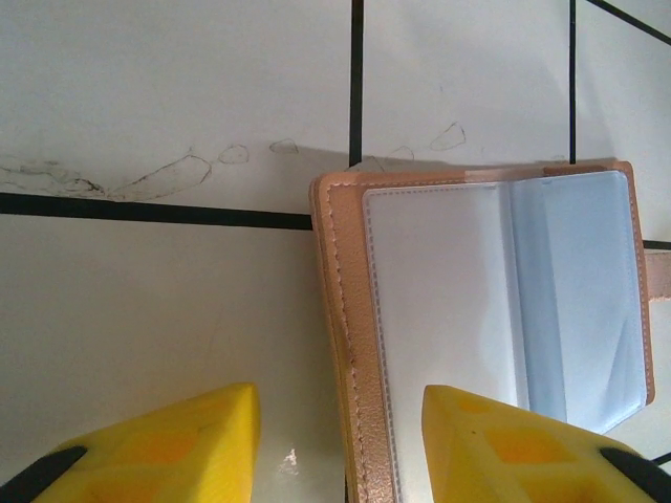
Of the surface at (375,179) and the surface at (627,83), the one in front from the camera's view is the surface at (375,179).
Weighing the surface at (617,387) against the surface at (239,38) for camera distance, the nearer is the surface at (239,38).
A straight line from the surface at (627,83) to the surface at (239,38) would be 17 cm long.
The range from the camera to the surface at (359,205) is 10 cm.
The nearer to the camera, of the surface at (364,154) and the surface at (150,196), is the surface at (150,196).
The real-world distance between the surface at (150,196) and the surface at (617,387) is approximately 18 cm.
